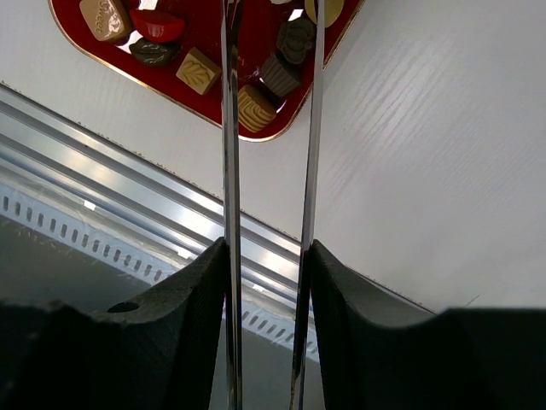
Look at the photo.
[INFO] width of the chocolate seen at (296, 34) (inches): 0.9
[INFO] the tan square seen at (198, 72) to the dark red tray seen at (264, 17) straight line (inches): 2.1
